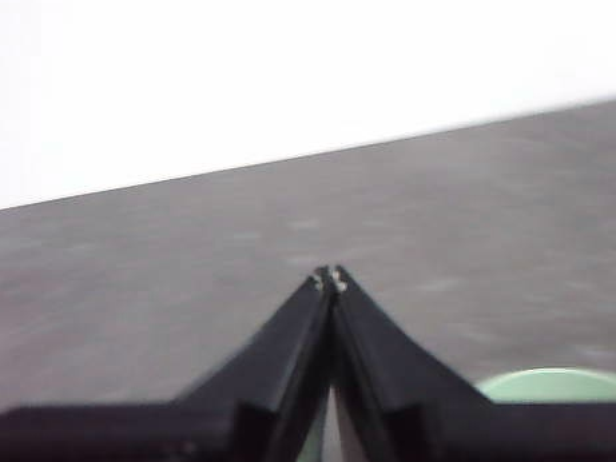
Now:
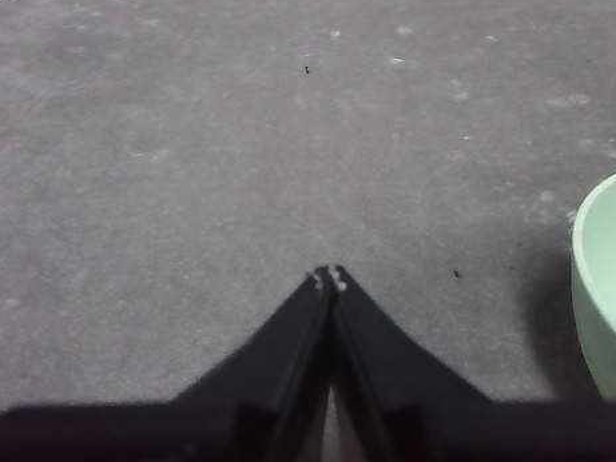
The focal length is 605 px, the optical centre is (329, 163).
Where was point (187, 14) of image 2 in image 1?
[107, 228]
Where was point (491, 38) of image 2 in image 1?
[371, 217]
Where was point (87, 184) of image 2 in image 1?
hidden
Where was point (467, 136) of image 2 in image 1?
hidden
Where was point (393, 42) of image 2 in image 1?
[292, 233]
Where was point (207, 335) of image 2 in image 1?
out of view
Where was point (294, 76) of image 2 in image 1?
[211, 287]
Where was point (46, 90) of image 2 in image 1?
out of view
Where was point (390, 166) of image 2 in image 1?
hidden
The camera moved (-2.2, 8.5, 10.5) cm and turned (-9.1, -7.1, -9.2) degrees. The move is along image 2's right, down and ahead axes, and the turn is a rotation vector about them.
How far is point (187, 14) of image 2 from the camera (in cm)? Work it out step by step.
Match in image 1: (107, 228)
Lens distortion: small
Without the rotation = (107, 228) rotated by (9.1, 7.1, 9.2) degrees = (189, 102)
Shift in y = 102 - 14 = 88 px
Pixels from centre = 102 - 163 = -61 px
Depth = (focal length * move down - pixels from centre * move ahead) / shift = (605 * 8.5 - (-61) * 10.5) / 88 = (5142.5 - (-640.5)) / 88 = 5783 / 88 = 65.7 cm
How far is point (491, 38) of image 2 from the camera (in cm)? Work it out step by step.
Match in image 1: (371, 217)
Lens distortion: small
Without the rotation = (371, 217) rotated by (9.1, 7.1, 9.2) degrees = (445, 133)
Shift in y = 133 - 38 = 95 px
Pixels from centre = 133 - 163 = -30 px
Depth = (focal length * move down - pixels from centre * move ahead) / shift = (605 * 8.5 - (-30) * 10.5) / 95 = (5142.5 - (-315)) / 95 = 5457.5 / 95 = 57.4 cm
